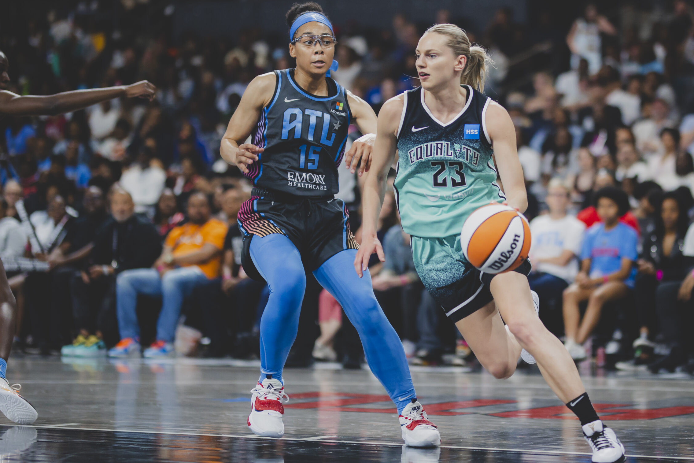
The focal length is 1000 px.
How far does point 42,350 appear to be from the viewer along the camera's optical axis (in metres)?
12.4

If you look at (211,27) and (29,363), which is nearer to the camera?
(29,363)

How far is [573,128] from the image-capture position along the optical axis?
13.8m

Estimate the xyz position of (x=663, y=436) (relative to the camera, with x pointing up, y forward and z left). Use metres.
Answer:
(-1.10, 5.32, -1.69)

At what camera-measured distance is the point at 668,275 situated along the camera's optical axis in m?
10.1

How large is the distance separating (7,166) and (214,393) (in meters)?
9.91

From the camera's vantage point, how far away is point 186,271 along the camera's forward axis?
1196 centimetres

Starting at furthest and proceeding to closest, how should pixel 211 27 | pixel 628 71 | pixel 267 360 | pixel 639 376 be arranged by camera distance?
pixel 211 27
pixel 628 71
pixel 639 376
pixel 267 360

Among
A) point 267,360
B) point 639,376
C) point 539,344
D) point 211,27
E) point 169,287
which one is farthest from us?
point 211,27

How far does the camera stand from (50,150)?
17.5 meters

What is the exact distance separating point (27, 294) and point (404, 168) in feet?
30.1

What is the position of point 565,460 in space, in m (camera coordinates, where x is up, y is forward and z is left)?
(-1.02, 4.44, -0.98)

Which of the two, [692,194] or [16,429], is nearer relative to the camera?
[16,429]

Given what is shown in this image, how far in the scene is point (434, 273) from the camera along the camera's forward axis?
16.2 ft

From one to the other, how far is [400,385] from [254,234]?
3.64ft

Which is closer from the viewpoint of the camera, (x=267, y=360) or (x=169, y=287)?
(x=267, y=360)

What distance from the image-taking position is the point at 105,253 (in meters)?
12.5

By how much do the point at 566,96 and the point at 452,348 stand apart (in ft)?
19.0

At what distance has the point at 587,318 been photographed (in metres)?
10.1

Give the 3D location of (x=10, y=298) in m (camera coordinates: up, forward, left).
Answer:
(-0.39, 5.77, 1.94)

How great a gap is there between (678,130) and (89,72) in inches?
474

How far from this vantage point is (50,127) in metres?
18.9

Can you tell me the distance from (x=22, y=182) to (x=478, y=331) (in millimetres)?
12826
